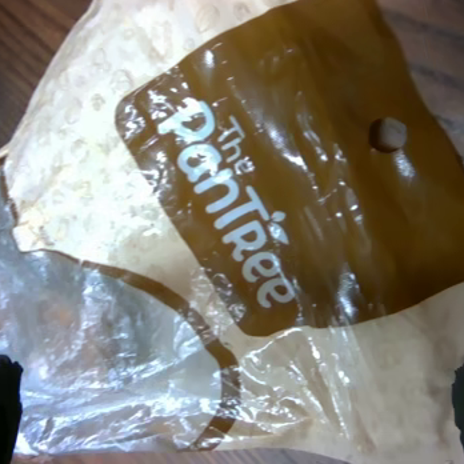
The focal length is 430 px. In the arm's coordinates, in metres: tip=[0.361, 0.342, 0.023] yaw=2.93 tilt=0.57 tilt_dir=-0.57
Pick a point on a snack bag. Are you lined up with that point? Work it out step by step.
Snack bag: at (218, 250)
Spot straight below the gripper: (271, 357)
Gap right in the picture ~ -0.011 m
Gap up in the picture ~ 0.026 m
Picture right, in the arm's axes = (cos(yaw), sin(yaw)) = (cos(2.93), sin(2.93)) = (-0.978, 0.210)
Picture up, in the arm's axes = (-sin(yaw), cos(yaw)) = (-0.210, -0.978)
Move = gap right * picture right + gap up * picture up = -0.011 * (-0.978, 0.210) + 0.026 * (-0.210, -0.978) = (0.005, -0.028) m
New position = tip + move = (0.361, 0.342) + (0.005, -0.028) = (0.366, 0.314) m
Distance to move = sqrt(0.005**2 + (-0.028)**2) = 0.028 m
Lined up (within 0.02 m)? 0.028 >= 0.02, so no
